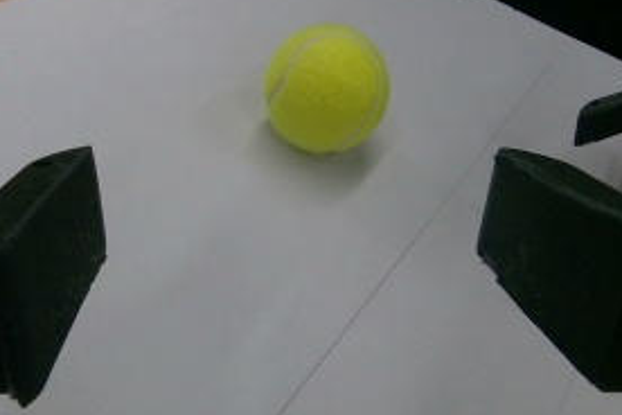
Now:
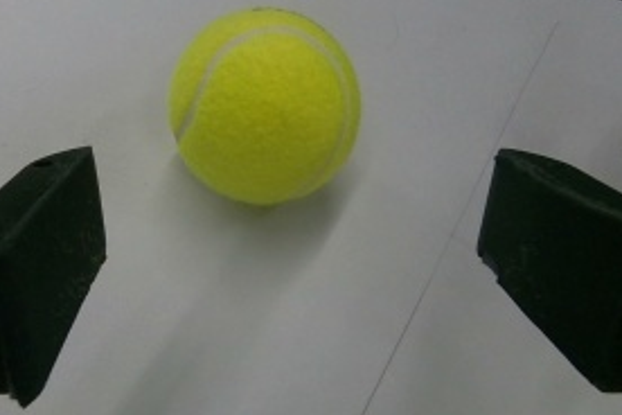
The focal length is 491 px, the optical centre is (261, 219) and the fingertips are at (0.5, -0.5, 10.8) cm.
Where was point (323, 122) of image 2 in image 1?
[363, 91]
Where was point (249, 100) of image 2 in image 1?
[319, 73]
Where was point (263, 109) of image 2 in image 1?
[328, 79]
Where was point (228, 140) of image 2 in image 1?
[304, 98]
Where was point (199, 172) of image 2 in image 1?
[281, 123]
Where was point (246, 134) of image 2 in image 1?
[316, 94]
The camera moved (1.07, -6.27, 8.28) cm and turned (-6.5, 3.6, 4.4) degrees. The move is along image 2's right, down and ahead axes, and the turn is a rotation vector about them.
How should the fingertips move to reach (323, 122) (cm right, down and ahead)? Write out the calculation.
Match in image 1: (363, 91)
Lens distortion: small
Without the rotation = (363, 91) rotated by (6.5, -3.6, -4.4) degrees = (322, 25)
Shift in y = 25 − 122 = -97 px
Pixels from centre = 25 − 219 = -194 px
Depth = (focal length × move down − pixels from centre × move ahead) / shift = (491 × (-6.27) − (-194) × 8.28) / (-97) = (-3078.57 − (-1606.32)) / (-97) = -1472.25 / (-97) = 15.2 cm
Right of the camera = (x − centre x) × depth / focal length = (323 − 261) × 15.2 / 491 = 1.9 cm
Down from the camera = (y − centre y) × depth / focal length = (122 − 219) × 15.2 / 491 = -3.0 cm
From the fingertips = (right, down, depth) − fingertips = (1.9, -3.0, 15.2) − (0.5, -0.5, 10.8) = (1.4, -2.5, 4.4) cm
Is that point where the fingertips would close? no
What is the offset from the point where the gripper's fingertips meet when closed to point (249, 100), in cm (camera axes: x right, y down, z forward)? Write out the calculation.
Match in image 1: (319, 73)
Lens distortion: small
Without the rotation = (319, 73) rotated by (6.5, -3.6, -4.4) degrees = (276, 8)
Shift in y = 8 − 100 = -92 px
Pixels from centre = 8 − 219 = -211 px
Depth = (focal length × move down − pixels from centre × move ahead) / shift = (491 × (-6.27) − (-211) × 8.28) / (-92) = (-3078.57 − (-1747.08)) / (-92) = -1331.49 / (-92) = 14.5 cm
Right of the camera = (x − centre x) × depth / focal length = (249 − 261) × 14.5 / 491 = -0.4 cm
Down from the camera = (y − centre y) × depth / focal length = (100 − 219) × 14.5 / 491 = -3.5 cm
From the fingertips = (right, down, depth) − fingertips = (-0.4, -3.5, 14.5) − (0.5, -0.5, 10.8) = (-0.9, -3.0, 3.7) cm
Is that point where the fingertips would close? no
